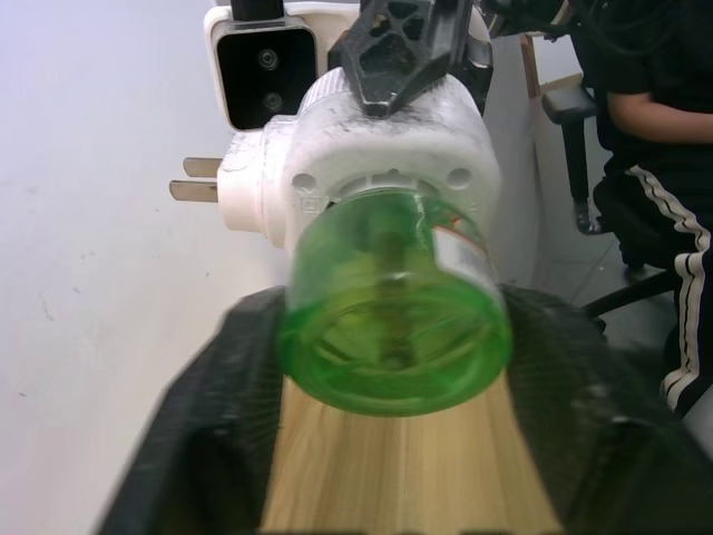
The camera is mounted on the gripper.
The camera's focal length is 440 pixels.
The distance between the lens and the seated person @ (657, 166) is 895 millimetres.
The distance between the lens and the surface at (26, 251) is 332 millimetres.
The distance between the lens and the surface at (238, 304) is 88 millimetres.
The distance between the lens and the surface at (350, 448) is 341 millimetres.
The distance between the lens and the surface at (247, 27) is 167 millimetres.
